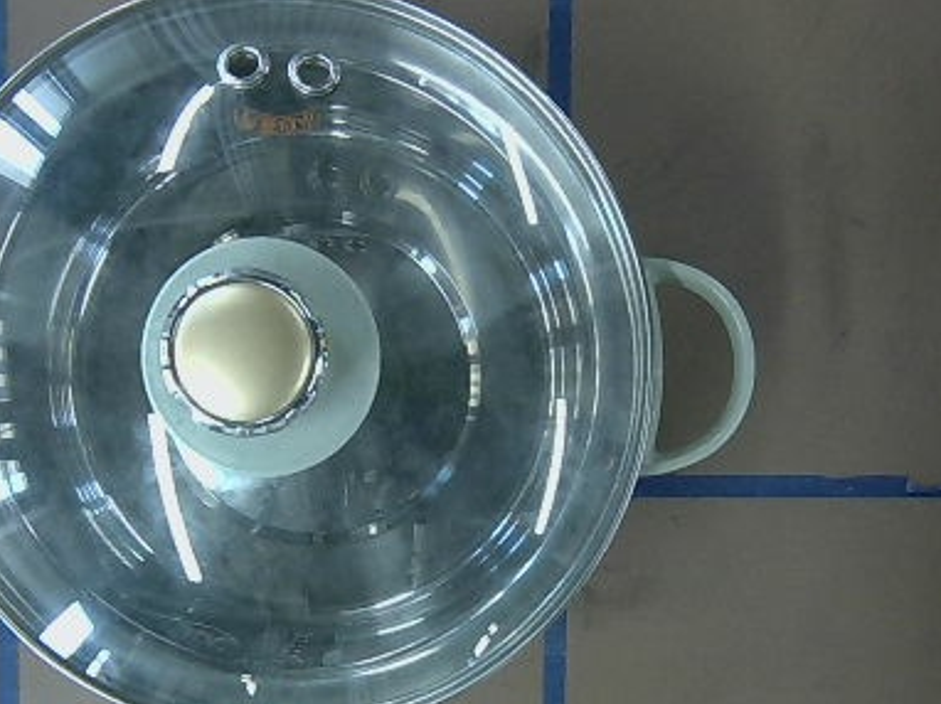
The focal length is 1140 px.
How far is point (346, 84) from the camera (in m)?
0.38
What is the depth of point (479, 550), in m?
0.42
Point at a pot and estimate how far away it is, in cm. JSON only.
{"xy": [742, 363], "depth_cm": 36.6}
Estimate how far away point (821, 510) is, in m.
0.50
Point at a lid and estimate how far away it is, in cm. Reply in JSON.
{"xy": [429, 537], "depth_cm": 43.2}
